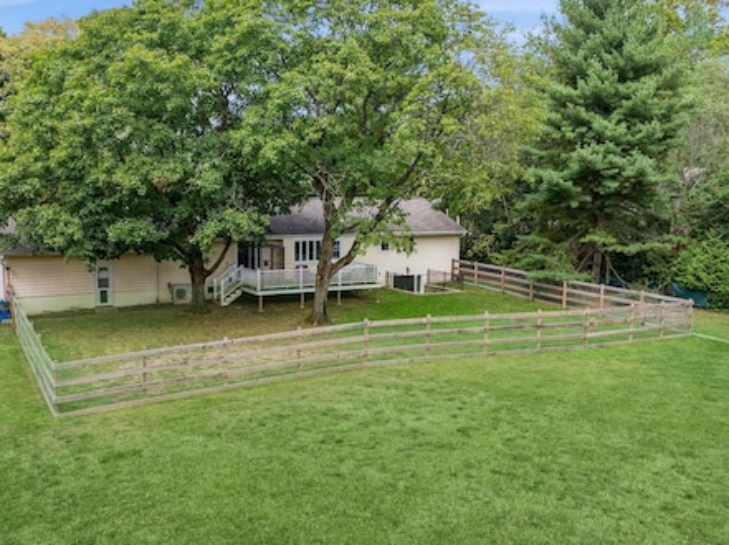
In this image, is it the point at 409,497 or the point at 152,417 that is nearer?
the point at 409,497

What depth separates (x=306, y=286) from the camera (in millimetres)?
23358

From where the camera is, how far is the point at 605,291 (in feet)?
79.1

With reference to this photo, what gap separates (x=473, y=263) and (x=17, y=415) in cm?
2093

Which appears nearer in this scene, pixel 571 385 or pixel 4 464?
pixel 4 464

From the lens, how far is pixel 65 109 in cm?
1733

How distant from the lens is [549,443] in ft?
33.6

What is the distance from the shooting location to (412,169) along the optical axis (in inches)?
767

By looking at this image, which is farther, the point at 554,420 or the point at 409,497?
the point at 554,420

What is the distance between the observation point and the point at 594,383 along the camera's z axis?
538 inches

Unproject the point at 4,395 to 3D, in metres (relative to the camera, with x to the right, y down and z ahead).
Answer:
(-7.41, 2.53, 12.28)

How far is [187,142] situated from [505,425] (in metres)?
11.8

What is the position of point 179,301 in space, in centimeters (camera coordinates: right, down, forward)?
(-715, 112, 2365)

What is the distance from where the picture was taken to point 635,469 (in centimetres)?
933

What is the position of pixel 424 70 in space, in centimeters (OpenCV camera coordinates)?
(165, -572, 1822)

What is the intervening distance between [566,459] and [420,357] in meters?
5.96

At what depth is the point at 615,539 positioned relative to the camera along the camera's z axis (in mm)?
7385

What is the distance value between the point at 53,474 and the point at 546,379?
32.8 feet

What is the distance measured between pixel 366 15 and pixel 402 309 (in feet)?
33.1

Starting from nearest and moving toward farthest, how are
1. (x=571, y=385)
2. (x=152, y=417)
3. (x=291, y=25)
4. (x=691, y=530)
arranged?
1. (x=691, y=530)
2. (x=152, y=417)
3. (x=571, y=385)
4. (x=291, y=25)

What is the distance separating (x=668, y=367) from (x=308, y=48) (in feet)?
40.7

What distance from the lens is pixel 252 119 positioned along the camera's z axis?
653 inches

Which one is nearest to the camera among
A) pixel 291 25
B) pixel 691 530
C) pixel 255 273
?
pixel 691 530
